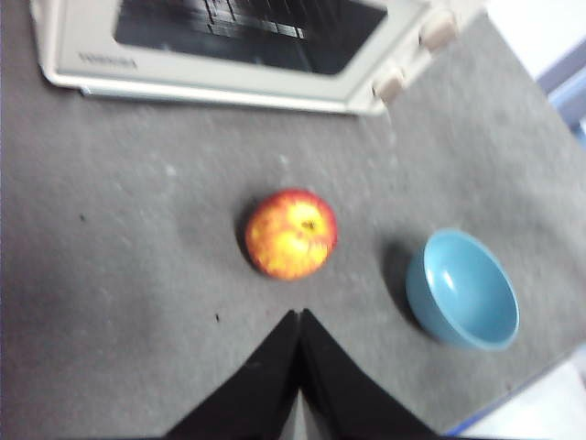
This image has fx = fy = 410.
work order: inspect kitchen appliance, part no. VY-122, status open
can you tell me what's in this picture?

a red and yellow apple and a blue bowl sit on a speckled grey counter, with a toshiba appliance behind them and a dark gripper at the bottom.

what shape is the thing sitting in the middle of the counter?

it's roundish, like a slightly squashed ball.

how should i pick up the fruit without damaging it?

grip it gently around the sides

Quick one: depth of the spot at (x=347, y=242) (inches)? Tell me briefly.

Depth: 17.0 inches.

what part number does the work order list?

VY-122

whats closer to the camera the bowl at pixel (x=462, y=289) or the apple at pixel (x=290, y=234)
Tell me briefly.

Looks like the apple.

